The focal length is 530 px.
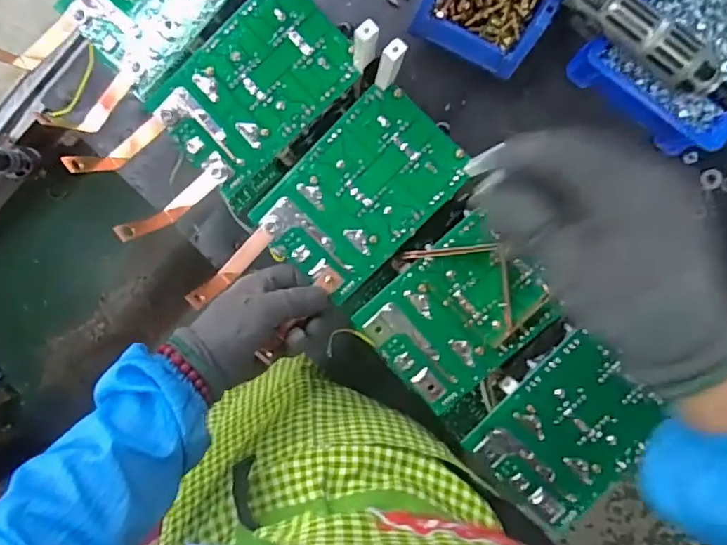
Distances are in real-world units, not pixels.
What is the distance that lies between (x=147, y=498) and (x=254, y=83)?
13.04 inches

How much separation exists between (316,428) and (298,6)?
35.9 cm

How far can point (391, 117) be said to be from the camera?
452 millimetres

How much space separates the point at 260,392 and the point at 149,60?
34.5 cm

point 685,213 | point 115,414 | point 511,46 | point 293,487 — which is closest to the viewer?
point 685,213

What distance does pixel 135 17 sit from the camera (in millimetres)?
430

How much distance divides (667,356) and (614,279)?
42 millimetres

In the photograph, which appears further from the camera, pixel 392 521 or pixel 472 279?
pixel 472 279

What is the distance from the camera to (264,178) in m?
0.54

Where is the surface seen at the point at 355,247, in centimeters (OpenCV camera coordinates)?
(-1.0, -2.2, 46.0)

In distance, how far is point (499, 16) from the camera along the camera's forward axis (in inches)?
21.20

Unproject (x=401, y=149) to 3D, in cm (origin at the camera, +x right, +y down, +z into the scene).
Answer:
(2.8, -10.3, 45.3)

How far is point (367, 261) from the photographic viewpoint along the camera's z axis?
0.46 meters

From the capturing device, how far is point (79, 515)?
0.31 m

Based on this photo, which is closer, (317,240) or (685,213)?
(685,213)

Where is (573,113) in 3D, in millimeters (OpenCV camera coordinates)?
(216, -169, 601)

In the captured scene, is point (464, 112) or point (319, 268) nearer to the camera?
point (319, 268)

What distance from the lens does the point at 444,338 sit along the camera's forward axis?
1.539 ft

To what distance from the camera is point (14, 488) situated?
0.31m

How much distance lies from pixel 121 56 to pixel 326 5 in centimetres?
24.2

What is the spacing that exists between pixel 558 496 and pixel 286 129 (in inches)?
15.00

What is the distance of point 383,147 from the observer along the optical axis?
1.488 feet

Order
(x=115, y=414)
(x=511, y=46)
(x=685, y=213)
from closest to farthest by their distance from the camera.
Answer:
(x=685, y=213), (x=115, y=414), (x=511, y=46)
